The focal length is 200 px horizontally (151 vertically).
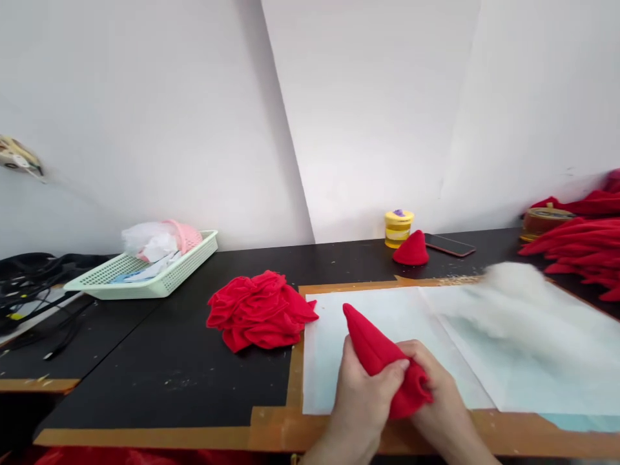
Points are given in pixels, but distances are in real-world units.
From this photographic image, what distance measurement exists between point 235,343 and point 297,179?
0.553 metres

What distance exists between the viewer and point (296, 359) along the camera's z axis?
355mm

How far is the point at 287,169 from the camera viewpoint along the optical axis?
0.603 m

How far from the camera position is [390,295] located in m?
0.464

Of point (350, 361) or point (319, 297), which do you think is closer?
point (350, 361)

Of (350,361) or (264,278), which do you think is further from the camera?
(264,278)

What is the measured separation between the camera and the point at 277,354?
36.6cm

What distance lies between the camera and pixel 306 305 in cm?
44.5

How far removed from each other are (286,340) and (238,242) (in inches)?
20.09

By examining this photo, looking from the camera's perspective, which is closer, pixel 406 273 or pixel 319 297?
pixel 319 297

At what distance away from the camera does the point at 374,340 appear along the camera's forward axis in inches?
10.10

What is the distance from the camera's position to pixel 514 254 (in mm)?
589

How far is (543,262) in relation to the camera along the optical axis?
1.847 feet

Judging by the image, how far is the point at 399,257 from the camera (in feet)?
1.905

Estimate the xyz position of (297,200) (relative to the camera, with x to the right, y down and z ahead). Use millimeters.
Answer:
(-42, -138, 656)

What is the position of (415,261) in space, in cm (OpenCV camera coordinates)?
(28.6, 10.3, 55.6)

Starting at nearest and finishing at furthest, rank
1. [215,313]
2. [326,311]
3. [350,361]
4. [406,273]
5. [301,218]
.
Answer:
[350,361], [215,313], [326,311], [406,273], [301,218]

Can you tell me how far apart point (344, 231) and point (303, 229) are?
0.145 metres

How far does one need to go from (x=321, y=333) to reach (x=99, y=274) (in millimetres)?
696

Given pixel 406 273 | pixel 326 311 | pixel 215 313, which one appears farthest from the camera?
pixel 406 273

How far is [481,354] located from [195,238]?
0.783 metres

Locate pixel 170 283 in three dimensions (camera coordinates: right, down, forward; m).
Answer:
(-0.393, 0.191, 0.568)

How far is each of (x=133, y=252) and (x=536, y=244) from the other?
121.0 centimetres
